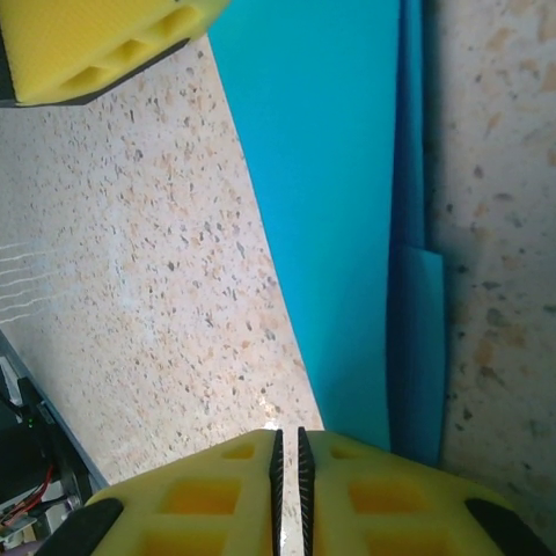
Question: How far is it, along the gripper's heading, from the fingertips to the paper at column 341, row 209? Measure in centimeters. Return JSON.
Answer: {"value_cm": 1.0}

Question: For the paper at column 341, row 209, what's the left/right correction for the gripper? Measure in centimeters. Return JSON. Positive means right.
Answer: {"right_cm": 0.9}

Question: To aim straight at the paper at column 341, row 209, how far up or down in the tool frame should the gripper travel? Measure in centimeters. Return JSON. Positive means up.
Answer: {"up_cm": 4.8}

